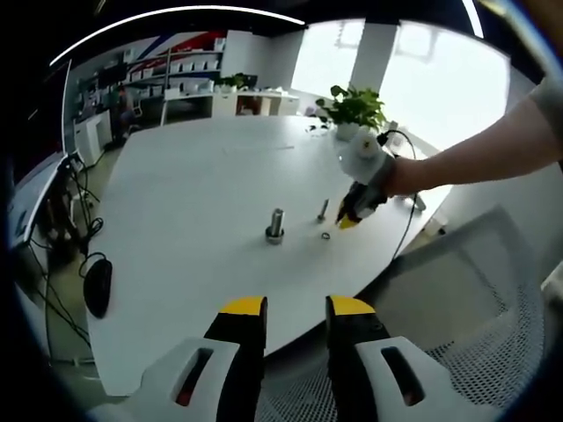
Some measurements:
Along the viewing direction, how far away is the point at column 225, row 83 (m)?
That's 2.629 m.
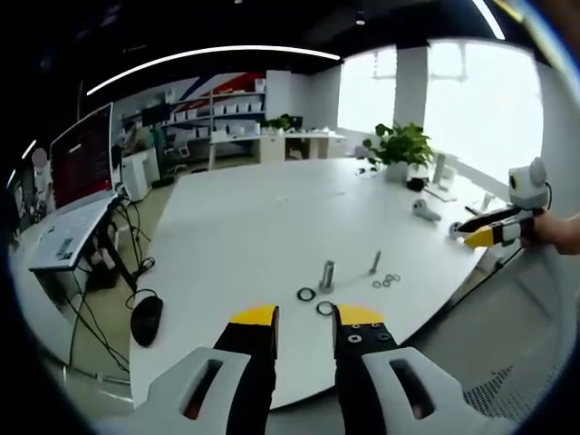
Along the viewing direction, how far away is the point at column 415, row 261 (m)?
That's 0.430 m.
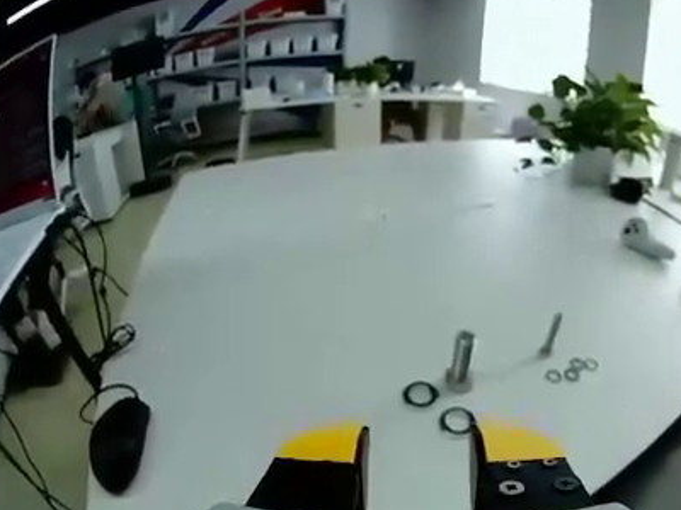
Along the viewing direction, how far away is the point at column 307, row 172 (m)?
That's 0.999 m.
